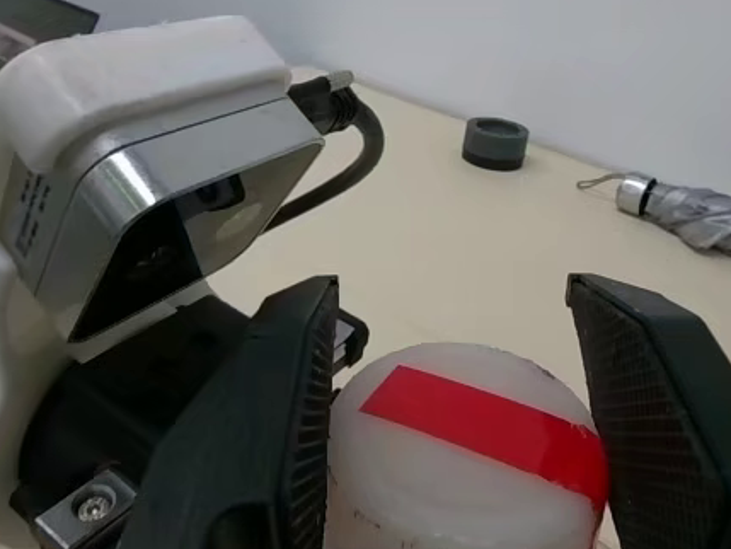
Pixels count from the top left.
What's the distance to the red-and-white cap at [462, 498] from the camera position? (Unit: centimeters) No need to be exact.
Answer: 8
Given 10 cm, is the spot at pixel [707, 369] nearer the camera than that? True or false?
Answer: true
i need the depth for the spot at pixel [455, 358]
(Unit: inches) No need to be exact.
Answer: 4
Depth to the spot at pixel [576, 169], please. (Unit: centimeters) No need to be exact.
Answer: 70
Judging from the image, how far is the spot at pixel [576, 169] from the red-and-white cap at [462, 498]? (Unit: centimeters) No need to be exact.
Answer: 66
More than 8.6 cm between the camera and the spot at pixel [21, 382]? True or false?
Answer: true
